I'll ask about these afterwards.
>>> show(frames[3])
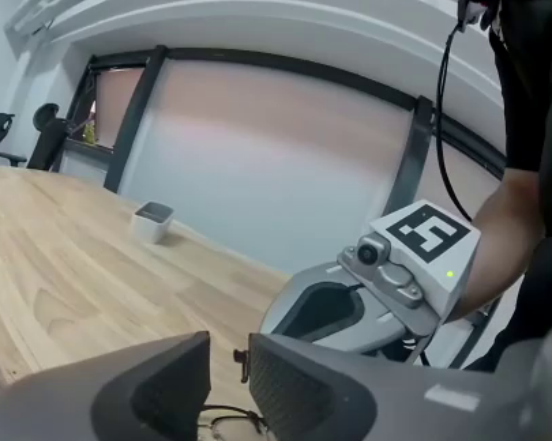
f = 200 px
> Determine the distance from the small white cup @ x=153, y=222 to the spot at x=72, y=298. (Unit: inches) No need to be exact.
12in.
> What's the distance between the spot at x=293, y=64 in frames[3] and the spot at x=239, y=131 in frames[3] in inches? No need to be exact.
21in.
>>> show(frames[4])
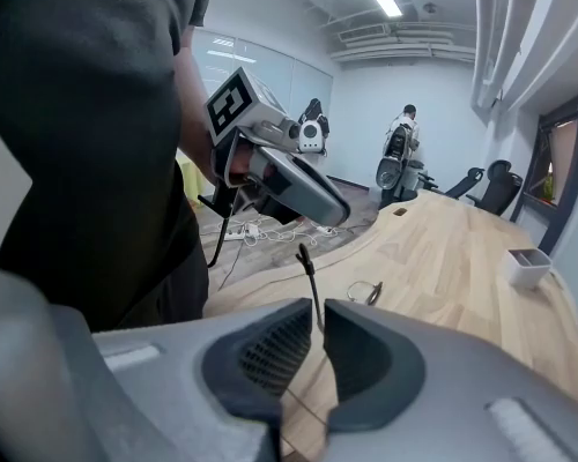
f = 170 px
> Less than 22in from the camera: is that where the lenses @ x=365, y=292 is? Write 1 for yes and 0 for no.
1
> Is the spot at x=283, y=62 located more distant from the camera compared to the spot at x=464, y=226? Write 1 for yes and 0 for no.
1
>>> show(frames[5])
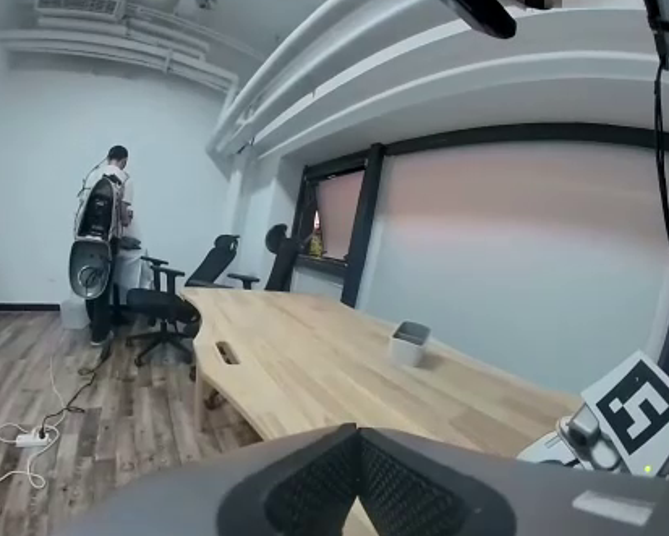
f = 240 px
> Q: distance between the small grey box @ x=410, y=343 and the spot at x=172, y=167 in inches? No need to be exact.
126in.
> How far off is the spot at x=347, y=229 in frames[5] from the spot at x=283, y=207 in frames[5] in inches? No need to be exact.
29in.
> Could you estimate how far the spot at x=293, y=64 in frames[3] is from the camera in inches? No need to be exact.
43in.
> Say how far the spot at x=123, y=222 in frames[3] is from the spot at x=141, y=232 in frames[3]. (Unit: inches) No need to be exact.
5in.
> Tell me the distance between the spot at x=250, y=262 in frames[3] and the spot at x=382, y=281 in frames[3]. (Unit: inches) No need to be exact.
23in.
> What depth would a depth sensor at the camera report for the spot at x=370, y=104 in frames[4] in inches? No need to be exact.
105in.
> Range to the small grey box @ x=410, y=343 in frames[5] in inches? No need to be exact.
23in.
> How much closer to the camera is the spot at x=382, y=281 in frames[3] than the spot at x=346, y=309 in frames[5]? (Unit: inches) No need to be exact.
39in.
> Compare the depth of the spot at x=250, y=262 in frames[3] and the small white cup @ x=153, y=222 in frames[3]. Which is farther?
The spot at x=250, y=262 in frames[3].
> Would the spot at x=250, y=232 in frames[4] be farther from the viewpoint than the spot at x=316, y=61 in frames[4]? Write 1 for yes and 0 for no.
0
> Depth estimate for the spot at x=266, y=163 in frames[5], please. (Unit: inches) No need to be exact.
103in.
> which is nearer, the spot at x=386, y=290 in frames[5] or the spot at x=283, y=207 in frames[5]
The spot at x=386, y=290 in frames[5].
